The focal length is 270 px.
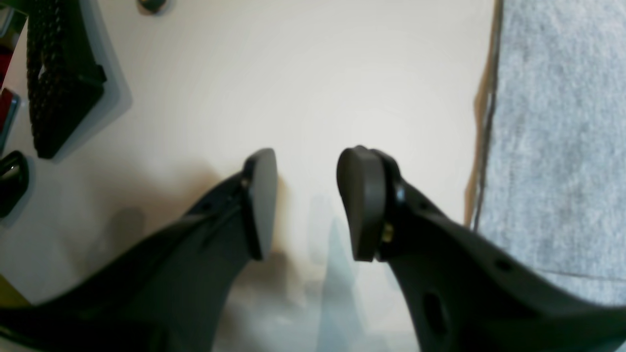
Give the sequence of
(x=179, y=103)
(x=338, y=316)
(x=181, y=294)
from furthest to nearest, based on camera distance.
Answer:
(x=179, y=103)
(x=338, y=316)
(x=181, y=294)

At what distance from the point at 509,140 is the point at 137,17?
380mm

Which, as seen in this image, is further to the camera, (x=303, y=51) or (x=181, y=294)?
(x=303, y=51)

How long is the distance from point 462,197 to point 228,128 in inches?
7.75

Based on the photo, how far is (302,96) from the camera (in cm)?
22.1

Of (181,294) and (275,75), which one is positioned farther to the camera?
(275,75)

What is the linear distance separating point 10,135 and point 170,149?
28.0 centimetres

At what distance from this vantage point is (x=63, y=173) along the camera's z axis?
0.980 ft

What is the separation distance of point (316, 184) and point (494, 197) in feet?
0.382

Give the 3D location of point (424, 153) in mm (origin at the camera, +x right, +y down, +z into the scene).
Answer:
(70, -17, 176)

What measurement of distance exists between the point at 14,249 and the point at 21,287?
0.048m

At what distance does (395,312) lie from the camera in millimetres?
170

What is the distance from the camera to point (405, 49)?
0.627ft

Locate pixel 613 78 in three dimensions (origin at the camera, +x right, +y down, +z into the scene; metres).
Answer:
(0.155, -0.052, 0.136)

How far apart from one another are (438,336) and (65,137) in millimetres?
392

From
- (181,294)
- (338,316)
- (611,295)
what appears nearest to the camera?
(181,294)

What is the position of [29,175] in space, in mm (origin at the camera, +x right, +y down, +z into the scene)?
(-353, -4, 318)

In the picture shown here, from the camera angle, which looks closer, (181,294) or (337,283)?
(181,294)

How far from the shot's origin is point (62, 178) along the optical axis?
299 millimetres

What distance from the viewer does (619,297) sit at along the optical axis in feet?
0.423

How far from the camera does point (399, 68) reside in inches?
7.52

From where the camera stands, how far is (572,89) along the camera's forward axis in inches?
5.66

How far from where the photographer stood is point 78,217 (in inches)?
11.32
